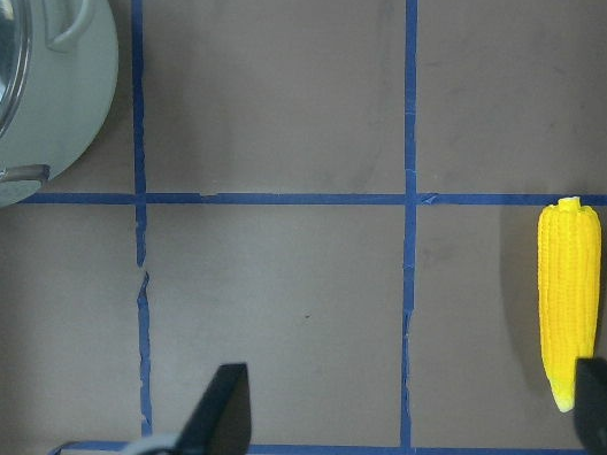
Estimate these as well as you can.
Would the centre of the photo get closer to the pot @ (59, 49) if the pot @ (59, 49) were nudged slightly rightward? yes
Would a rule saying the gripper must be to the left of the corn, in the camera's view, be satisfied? yes
